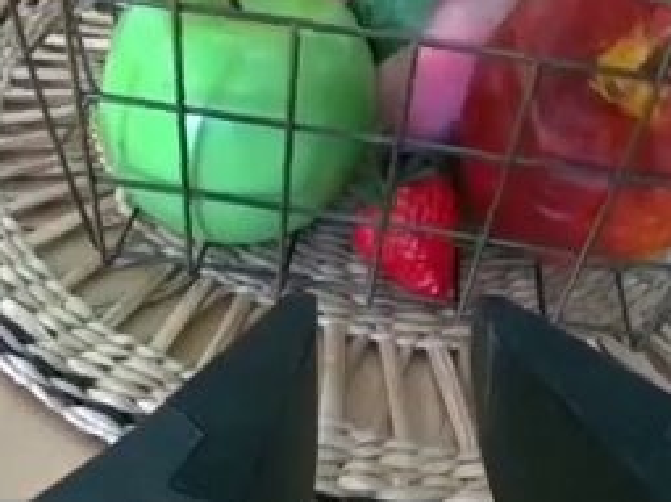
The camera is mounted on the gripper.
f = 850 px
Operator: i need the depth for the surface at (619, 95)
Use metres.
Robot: roughly 0.208 m
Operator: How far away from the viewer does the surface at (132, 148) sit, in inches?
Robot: roughly 9.0 in
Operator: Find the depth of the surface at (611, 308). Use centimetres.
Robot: roughly 25.7 cm
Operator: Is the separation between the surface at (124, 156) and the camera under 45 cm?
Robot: yes
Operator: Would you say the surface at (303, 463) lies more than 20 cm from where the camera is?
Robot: no
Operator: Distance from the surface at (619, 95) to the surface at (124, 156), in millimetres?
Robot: roughly 130 mm
